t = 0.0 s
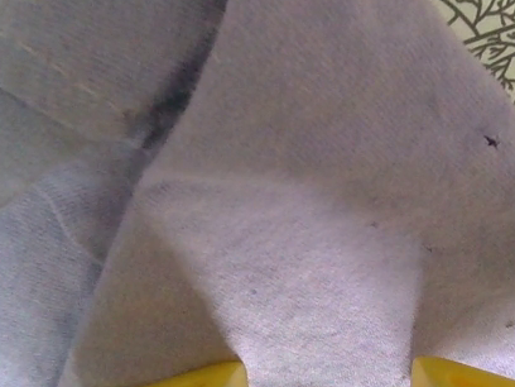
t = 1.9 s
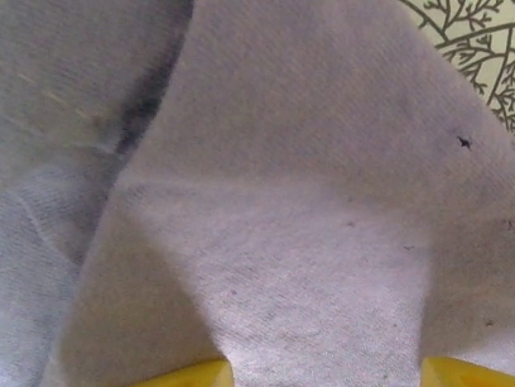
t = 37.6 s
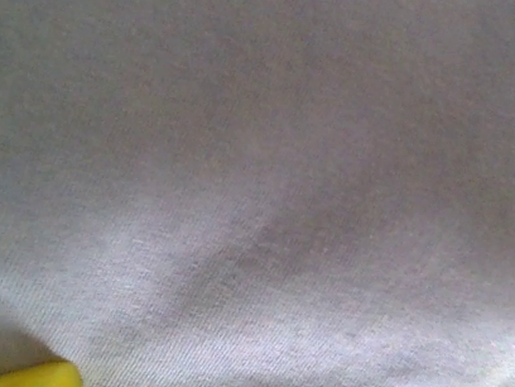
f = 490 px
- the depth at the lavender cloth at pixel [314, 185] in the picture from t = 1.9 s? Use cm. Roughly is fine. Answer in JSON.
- {"answer_cm": 7}
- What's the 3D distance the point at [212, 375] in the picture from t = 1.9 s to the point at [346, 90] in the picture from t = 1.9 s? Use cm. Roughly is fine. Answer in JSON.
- {"answer_cm": 5}
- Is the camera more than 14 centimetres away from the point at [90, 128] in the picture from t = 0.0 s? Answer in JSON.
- {"answer": false}
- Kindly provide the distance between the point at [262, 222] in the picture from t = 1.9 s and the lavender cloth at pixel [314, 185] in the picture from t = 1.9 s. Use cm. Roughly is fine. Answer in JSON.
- {"answer_cm": 1}
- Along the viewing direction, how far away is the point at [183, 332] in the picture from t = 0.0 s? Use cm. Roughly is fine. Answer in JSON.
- {"answer_cm": 8}
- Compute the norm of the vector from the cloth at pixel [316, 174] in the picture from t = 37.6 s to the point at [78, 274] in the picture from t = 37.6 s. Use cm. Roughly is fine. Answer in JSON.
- {"answer_cm": 5}
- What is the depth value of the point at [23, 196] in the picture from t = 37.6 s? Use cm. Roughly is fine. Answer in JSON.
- {"answer_cm": 9}
